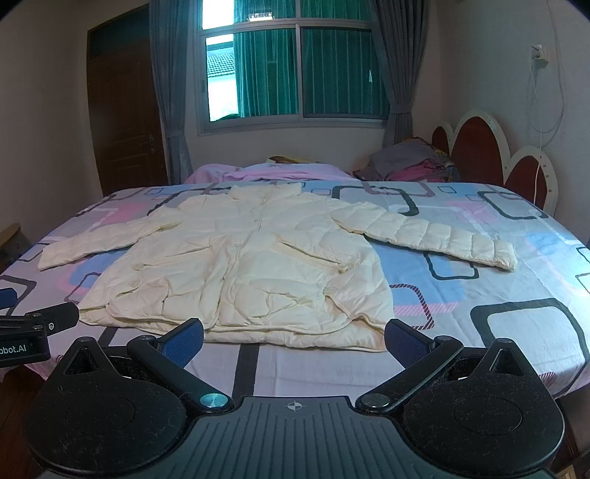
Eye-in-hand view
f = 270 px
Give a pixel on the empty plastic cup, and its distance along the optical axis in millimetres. I'd need a view that shows the empty plastic cup, and this one doesn't.
cream quilted puffer jacket visible? Yes or no? yes
